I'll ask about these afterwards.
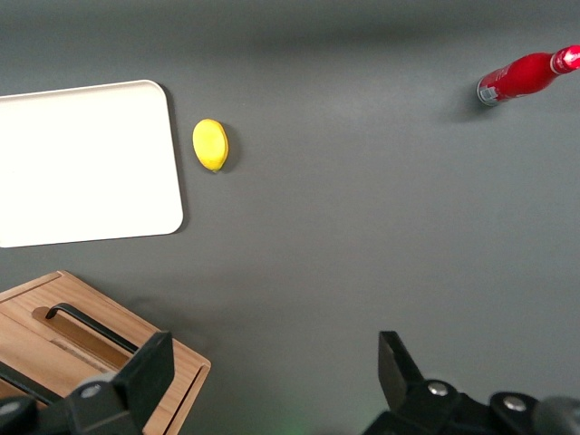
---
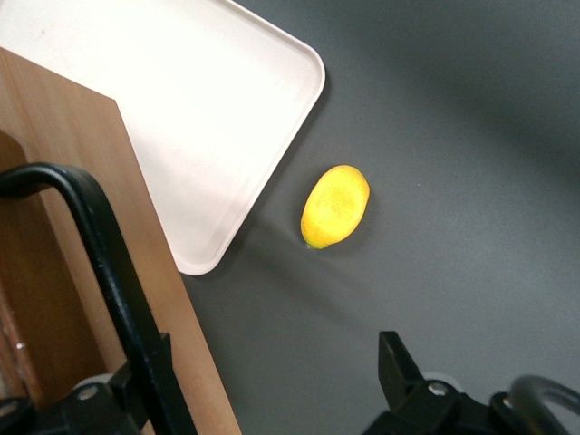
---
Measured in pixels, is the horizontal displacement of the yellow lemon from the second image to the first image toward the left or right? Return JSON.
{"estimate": "left"}
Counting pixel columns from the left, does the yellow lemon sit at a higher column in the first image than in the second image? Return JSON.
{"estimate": "no"}
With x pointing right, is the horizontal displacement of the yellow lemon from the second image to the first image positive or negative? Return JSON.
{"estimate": "negative"}
